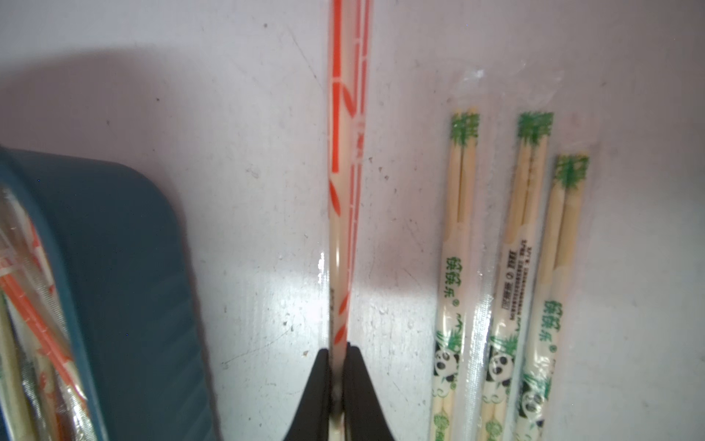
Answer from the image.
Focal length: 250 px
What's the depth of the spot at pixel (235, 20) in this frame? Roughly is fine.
~121 mm
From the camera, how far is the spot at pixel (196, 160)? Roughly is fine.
~133 mm
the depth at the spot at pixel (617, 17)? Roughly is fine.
~98 mm
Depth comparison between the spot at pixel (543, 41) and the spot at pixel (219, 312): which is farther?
The spot at pixel (219, 312)
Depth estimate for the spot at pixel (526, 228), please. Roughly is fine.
~113 mm
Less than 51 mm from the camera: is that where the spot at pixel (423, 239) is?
No
